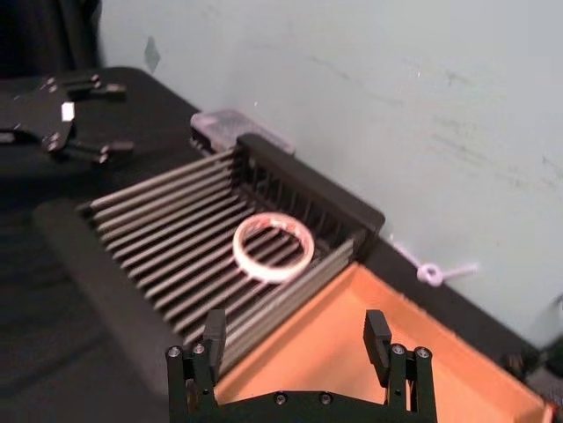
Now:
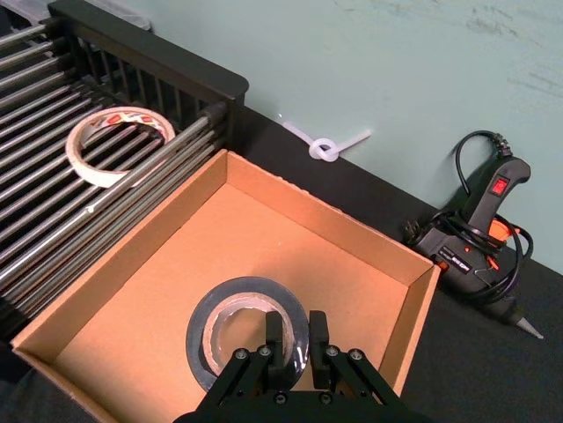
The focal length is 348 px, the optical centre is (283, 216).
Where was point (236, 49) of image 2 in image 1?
[365, 182]
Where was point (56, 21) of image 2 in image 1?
[240, 148]
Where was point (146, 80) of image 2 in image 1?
[299, 199]
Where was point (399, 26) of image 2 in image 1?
[517, 197]
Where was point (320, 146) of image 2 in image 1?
[428, 271]
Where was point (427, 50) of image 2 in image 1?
[541, 218]
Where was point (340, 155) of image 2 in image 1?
[444, 282]
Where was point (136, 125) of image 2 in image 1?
[280, 228]
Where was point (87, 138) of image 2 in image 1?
[246, 235]
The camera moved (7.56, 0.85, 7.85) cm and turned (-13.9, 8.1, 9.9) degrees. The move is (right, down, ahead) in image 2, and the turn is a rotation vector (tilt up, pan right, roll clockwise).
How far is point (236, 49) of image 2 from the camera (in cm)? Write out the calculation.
Same point in image 1: (365, 182)
Lens distortion: small
With the camera's turn undone = (365, 182) rotated by (13.9, -8.1, -9.9) degrees = (303, 85)
Disparity in x = 303 - 236 = 67 px
Pixels from centre = 303 - 283 = 20 px
Depth = (focal length * move right - pixels from centre * move ahead) / disparity = (348 * 7.56 - 20 * 7.85) / 67 = (2630.88 - 157) / 67 = 2473.88 / 67 = 36.9 cm
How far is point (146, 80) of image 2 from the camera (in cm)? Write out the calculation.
Same point in image 1: (299, 199)
Lens distortion: small
With the camera's turn undone = (299, 199) rotated by (13.9, -8.1, -9.9) degrees = (238, 113)
Disparity in x = 238 - 146 = 92 px
Pixels from centre = 238 - 283 = -45 px
Depth = (focal length * move right - pixels from centre * move ahead) / disparity = (348 * 7.56 - (-45) * 7.85) / 92 = (2630.88 - (-353.25)) / 92 = 2984.13 / 92 = 32.4 cm
